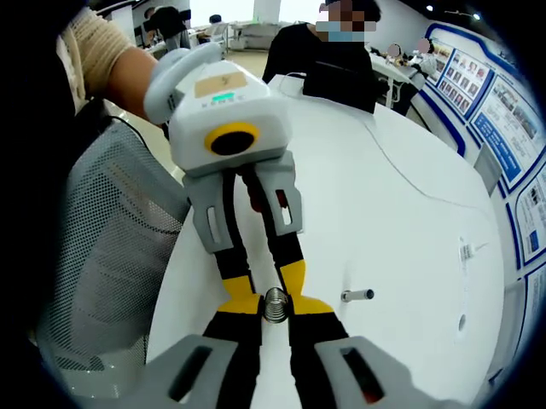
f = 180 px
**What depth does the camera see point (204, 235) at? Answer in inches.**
4.9 in from the camera.

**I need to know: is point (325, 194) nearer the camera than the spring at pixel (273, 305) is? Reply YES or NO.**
NO

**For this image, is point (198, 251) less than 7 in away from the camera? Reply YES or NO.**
NO

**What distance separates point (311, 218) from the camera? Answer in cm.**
About 25.3 cm from the camera.

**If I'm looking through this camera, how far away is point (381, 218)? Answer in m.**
About 0.266 m.

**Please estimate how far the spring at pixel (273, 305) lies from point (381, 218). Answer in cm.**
It's about 24.5 cm.

